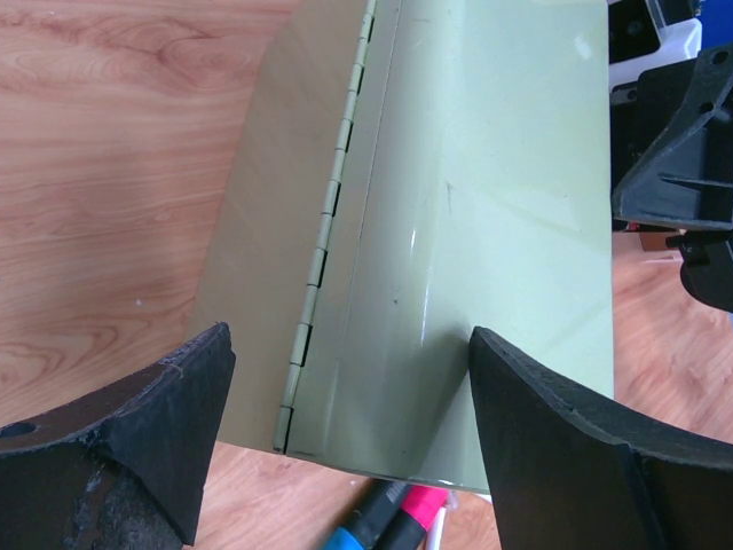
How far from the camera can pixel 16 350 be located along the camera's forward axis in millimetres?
248

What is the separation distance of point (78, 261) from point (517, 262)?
23.6cm

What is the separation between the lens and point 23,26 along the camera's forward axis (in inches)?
11.08

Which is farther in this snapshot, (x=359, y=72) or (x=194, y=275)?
(x=194, y=275)

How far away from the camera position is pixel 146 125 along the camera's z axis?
1.014ft

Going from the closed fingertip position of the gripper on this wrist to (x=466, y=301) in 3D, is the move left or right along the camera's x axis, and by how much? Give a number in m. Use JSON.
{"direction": "right", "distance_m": 0.036}

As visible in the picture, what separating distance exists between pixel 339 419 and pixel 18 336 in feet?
0.68

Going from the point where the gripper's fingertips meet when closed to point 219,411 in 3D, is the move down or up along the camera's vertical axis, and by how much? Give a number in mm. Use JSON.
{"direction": "down", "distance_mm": 19}

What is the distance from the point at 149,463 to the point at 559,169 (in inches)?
7.05

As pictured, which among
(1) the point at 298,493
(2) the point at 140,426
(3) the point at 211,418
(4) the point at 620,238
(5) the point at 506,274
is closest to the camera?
(2) the point at 140,426

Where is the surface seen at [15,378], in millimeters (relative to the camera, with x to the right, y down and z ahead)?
(-180, 53, 245)

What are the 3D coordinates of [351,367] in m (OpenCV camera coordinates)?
(-0.004, 0.026, 0.138)

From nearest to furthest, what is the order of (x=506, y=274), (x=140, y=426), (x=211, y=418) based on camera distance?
1. (x=140, y=426)
2. (x=211, y=418)
3. (x=506, y=274)

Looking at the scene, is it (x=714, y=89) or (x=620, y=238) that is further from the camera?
(x=620, y=238)

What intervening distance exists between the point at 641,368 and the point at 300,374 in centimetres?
53.3

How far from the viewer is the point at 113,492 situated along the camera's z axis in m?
0.07

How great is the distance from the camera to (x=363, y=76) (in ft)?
0.56

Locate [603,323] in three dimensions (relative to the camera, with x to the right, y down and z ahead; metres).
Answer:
(0.092, 0.019, 0.195)

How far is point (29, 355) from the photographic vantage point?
0.25 metres

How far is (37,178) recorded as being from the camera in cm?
26.9

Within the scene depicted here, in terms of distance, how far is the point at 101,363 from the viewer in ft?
0.88

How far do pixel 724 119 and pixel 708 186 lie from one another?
3.7 cm

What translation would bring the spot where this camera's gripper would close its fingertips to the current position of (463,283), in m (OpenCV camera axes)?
(0.035, -0.016, 0.004)

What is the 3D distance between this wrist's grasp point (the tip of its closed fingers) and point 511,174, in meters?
0.09

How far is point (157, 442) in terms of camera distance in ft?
0.30

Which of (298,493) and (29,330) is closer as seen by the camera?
(29,330)

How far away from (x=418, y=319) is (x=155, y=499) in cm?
8.1
